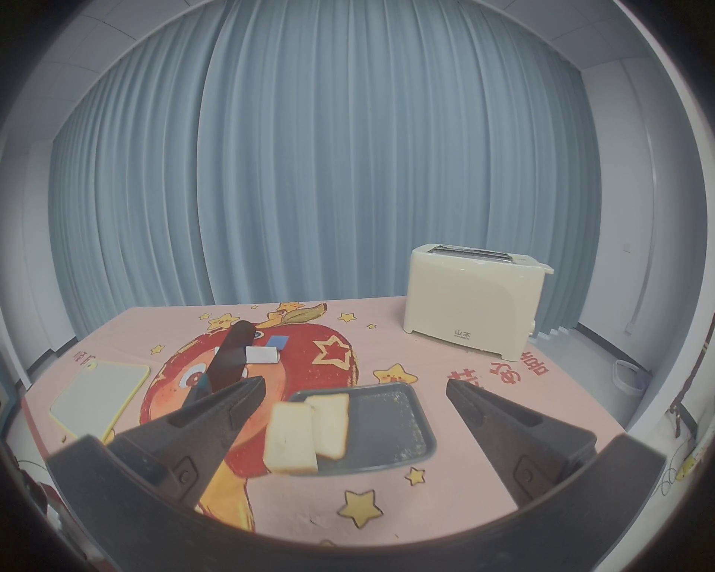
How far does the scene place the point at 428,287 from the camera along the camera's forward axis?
1.043 ft

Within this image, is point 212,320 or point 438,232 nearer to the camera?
point 212,320

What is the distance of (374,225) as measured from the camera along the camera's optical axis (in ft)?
3.10

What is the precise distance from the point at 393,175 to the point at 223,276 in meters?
1.04

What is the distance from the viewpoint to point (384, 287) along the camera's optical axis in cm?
105.8

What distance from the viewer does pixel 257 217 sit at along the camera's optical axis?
2.981 ft

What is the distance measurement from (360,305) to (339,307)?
0.06 metres

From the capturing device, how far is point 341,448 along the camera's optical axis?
0.15 metres

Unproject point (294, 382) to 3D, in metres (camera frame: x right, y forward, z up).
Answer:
(-0.090, 0.255, -0.140)

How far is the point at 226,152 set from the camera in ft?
2.46

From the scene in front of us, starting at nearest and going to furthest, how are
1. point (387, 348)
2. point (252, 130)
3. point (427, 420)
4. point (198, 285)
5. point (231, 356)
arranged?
point (427, 420), point (231, 356), point (387, 348), point (252, 130), point (198, 285)

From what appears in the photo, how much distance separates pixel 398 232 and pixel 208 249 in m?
1.01

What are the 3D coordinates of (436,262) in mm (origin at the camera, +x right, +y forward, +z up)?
(129, 300, 37)

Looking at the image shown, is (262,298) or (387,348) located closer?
(387,348)

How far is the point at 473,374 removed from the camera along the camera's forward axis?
0.25 meters

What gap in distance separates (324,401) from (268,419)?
75 mm

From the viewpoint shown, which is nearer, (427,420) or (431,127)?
(427,420)

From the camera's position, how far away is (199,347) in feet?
1.03

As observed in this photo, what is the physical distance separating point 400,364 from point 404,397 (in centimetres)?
6.8

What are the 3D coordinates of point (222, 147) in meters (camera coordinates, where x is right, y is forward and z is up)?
(-0.701, 0.748, 0.724)

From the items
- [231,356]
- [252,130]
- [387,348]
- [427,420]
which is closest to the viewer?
[427,420]

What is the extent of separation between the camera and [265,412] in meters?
0.20

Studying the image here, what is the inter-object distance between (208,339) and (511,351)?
1.887 feet
